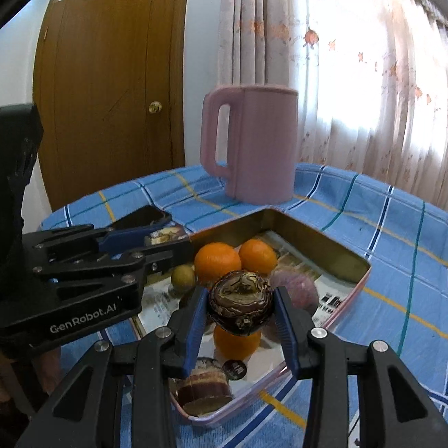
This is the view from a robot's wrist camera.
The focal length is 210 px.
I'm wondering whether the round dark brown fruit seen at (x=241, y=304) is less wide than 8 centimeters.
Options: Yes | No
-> Yes
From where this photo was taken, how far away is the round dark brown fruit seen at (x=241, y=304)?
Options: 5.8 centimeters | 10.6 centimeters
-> 10.6 centimeters
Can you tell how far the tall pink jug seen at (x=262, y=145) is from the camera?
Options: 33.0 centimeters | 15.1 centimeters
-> 33.0 centimeters
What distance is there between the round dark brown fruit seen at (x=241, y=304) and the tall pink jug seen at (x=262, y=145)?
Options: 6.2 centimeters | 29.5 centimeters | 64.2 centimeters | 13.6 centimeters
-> 29.5 centimeters
